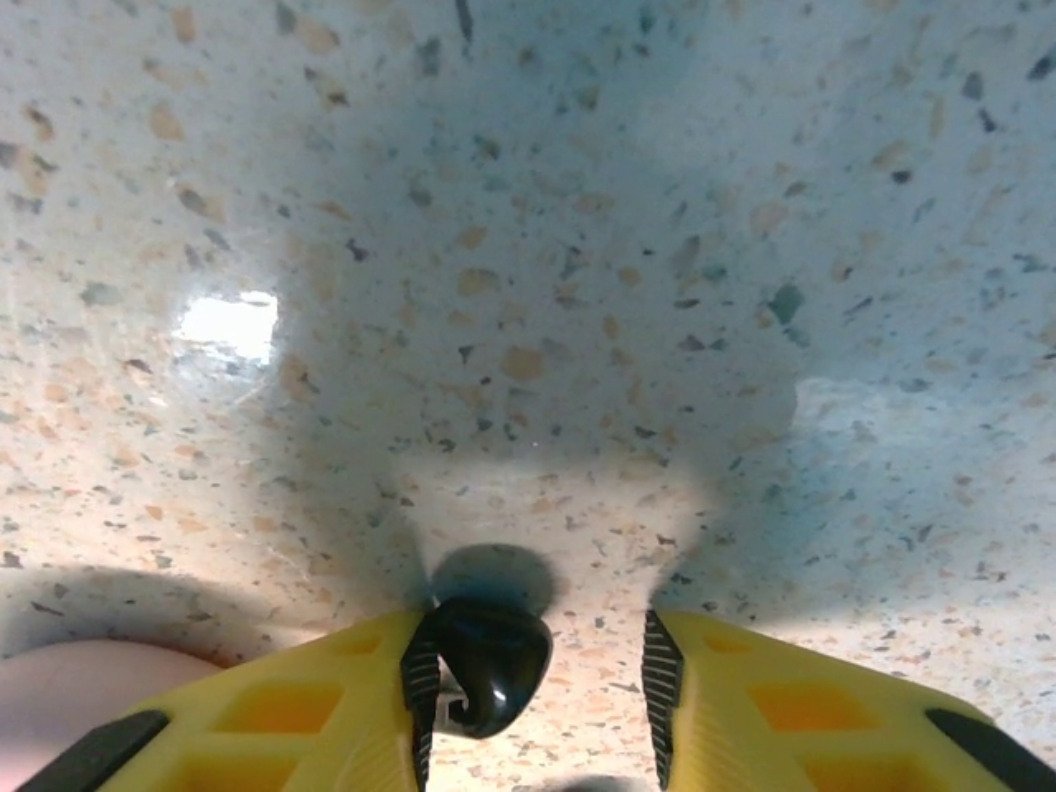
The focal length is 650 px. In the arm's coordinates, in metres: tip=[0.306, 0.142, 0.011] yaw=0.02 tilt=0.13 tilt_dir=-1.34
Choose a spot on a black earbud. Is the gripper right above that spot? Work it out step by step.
Black earbud: pixel (482, 660)
Where the gripper would land: (540, 642)
Error right in the picture ~ -0.008 m
Error up in the picture ~ 0.006 m (measured in the arm's xy plane; from this camera angle, the point appears below the landing spot)
Picture right, in the arm's axes = (cos(yaw), sin(yaw)) = (cos(0.02), sin(0.02)) = (1.000, 0.020)
Picture up, in the arm's axes = (-sin(yaw), cos(yaw)) = (-0.020, 1.000)
Move = error right * picture right + error up * picture up = -0.008 * (1.000, 0.020) + 0.006 * (-0.020, 1.000) = (-0.008, 0.006) m
Goal = tip + move = (0.306, 0.142) + (-0.008, 0.006) = (0.298, 0.148) m
Length of the move = sqrt((-0.008)**2 + 0.006**2) = 0.010 m
Lined up (within 0.02 m)? 0.010 < 0.02, so yes
